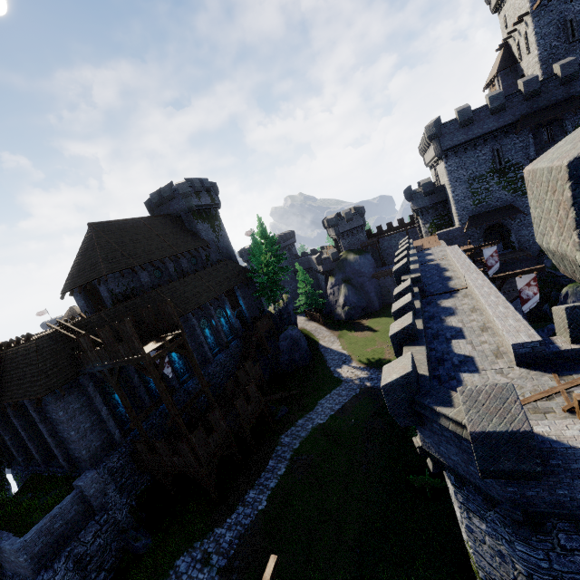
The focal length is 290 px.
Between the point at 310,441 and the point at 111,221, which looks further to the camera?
the point at 111,221

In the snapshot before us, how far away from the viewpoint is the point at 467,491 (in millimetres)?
10641

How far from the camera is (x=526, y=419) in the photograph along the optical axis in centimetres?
714

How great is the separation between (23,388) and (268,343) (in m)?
24.6

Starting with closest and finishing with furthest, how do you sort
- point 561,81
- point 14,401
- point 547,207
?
1. point 547,207
2. point 14,401
3. point 561,81

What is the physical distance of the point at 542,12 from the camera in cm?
3212

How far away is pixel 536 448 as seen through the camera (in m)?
7.03

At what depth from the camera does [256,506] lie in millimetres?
18094

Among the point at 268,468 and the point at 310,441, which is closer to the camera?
the point at 268,468

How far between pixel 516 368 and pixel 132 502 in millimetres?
23649

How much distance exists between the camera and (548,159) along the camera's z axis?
382 centimetres

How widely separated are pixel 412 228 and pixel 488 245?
85.0 feet

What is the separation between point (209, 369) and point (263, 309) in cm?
1434

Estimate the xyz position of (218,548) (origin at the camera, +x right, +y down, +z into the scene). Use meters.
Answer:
(-3.94, 14.33, 16.06)

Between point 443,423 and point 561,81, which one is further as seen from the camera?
point 561,81

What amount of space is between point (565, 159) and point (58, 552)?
25.6 meters

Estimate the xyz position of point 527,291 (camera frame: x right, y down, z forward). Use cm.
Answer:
(1582, 9, 1928)

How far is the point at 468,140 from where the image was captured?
33.2m

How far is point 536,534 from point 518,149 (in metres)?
37.4

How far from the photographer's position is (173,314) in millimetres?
18891

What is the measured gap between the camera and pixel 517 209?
3353cm

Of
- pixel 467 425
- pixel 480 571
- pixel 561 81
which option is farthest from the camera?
pixel 561 81

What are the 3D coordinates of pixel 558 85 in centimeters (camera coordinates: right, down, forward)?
(2713, -2063, 2928)
